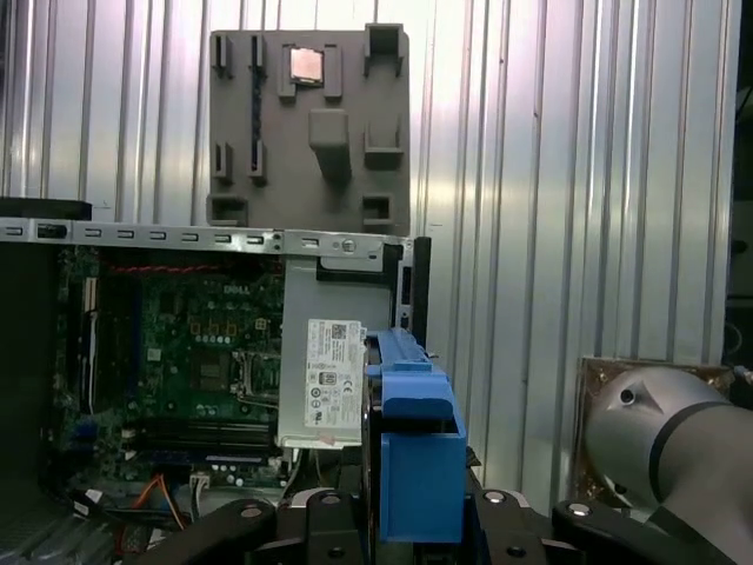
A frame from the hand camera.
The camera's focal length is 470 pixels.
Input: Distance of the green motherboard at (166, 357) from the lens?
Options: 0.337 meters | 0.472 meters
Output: 0.472 meters
